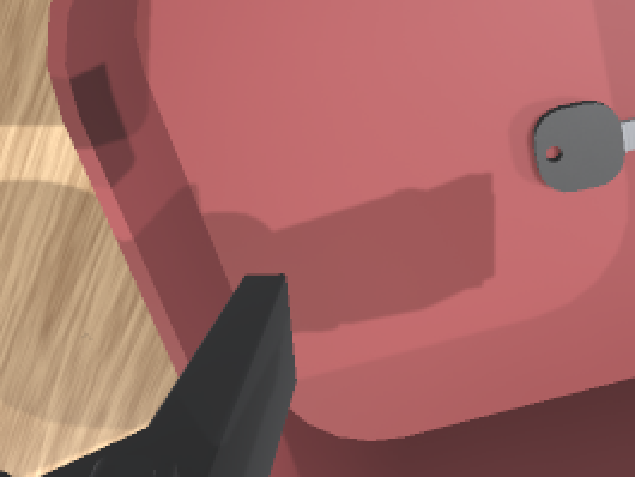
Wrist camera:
(1) the depth at the key located at (609, 140)? Answer in cm. Just the number.
Solution: 17
(2) how about the spot at (545, 391), is it farther than 9 cm from the camera
Solution: yes
(3) From this vantage point, how far off is the spot at (422, 274)? Answer in cm. Just the number.
Solution: 19
(4) Could you estimate how far the spot at (561, 22) is from the camera? Answer in cm. Just the number.
Solution: 16
(5) Between the key located at (609, 140) and the spot at (561, 22), how far is it? Answer in cm. Just the number.
Solution: 3
